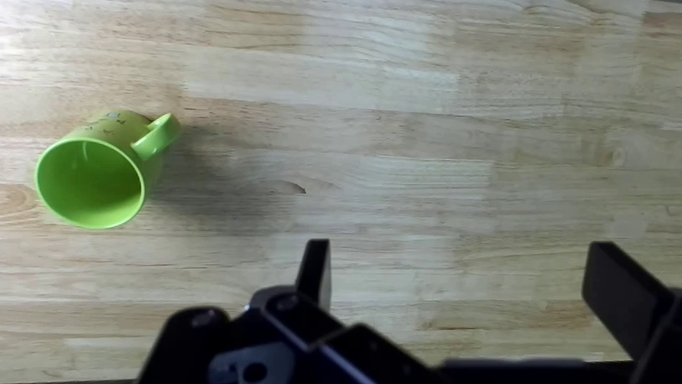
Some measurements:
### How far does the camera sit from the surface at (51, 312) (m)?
0.578 m

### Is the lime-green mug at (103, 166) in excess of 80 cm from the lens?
no

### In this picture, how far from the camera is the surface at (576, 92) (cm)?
52.7 cm

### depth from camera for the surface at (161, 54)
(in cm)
47.1 cm

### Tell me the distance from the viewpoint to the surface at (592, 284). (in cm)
15.0 cm

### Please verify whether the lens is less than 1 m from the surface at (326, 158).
yes

